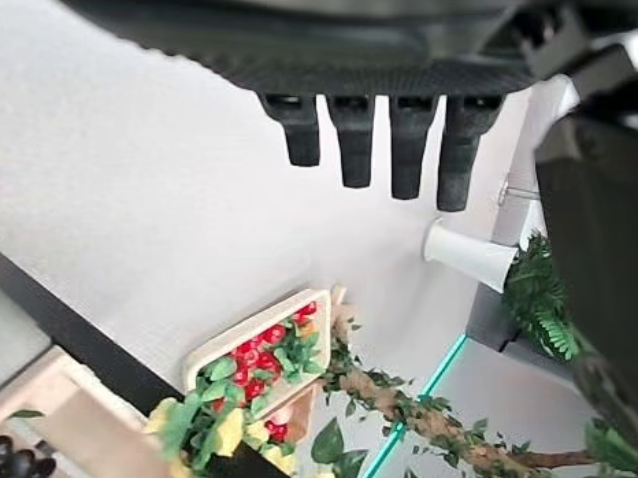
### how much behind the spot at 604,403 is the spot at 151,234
749 millimetres.

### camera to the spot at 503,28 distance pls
53 millimetres.

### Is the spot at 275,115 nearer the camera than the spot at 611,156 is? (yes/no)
No.

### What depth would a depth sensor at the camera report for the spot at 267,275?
1135 millimetres.

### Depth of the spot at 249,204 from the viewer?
998 millimetres.

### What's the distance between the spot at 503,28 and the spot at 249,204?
964 millimetres.

